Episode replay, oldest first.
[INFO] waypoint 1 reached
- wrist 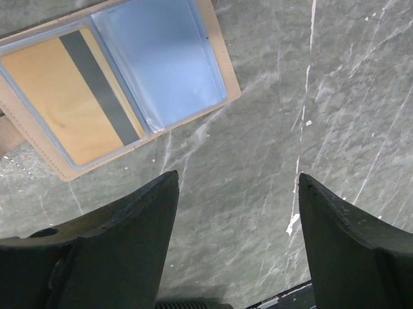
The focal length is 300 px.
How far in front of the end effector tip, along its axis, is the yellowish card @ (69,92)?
Around 7.4 centimeters
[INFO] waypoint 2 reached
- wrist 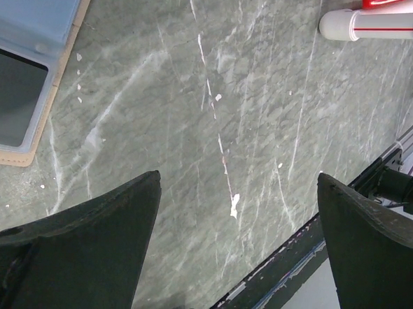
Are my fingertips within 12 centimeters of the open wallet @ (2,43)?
No
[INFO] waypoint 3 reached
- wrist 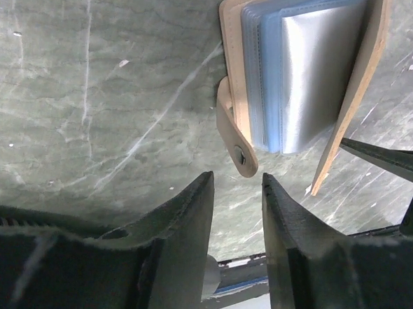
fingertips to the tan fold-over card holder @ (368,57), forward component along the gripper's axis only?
Around 5.0 centimeters
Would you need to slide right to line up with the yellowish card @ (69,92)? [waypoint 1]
No
